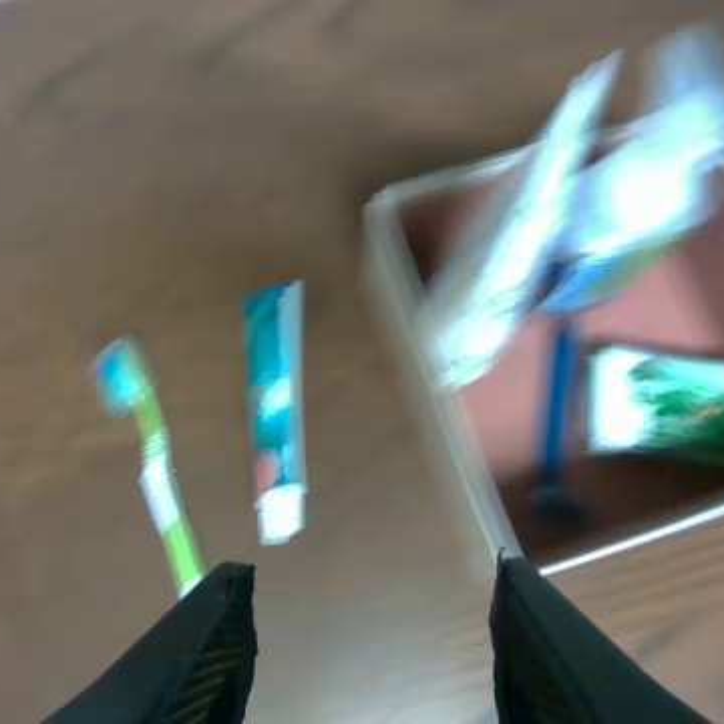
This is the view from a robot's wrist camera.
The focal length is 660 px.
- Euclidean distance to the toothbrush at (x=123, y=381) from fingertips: 31.6cm
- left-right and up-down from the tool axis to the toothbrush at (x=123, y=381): 13.8cm left, 10.4cm down
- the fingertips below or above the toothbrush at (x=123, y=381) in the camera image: below
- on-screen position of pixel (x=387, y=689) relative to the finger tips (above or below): below
